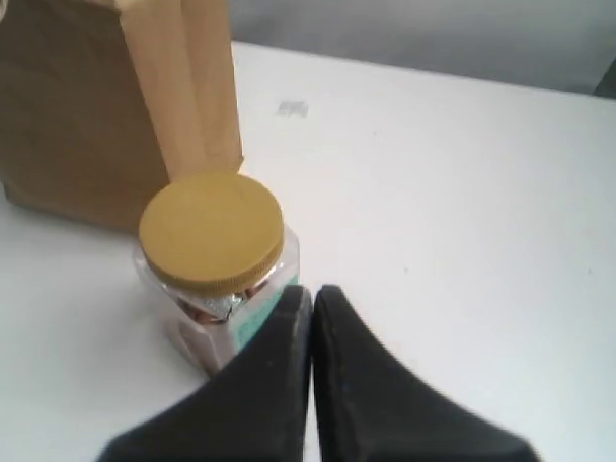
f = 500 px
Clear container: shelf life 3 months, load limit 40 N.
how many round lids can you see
There is one round lid in view.
Which of these is closer to the viewer: the jar seen at 217,250 or the spot seen at 94,106?
the jar
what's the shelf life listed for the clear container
Its listed shelf life is 3 months.
What distance is the spot at 550,109 from the camera at in m?
0.656m
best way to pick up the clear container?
Grip it gently around its sides and keep it upright, since the lid may not be tight.
Depth reading at the spot at 483,248 in m?
0.517m
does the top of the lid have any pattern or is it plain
The top of the lid looks plain, with no obvious pattern.
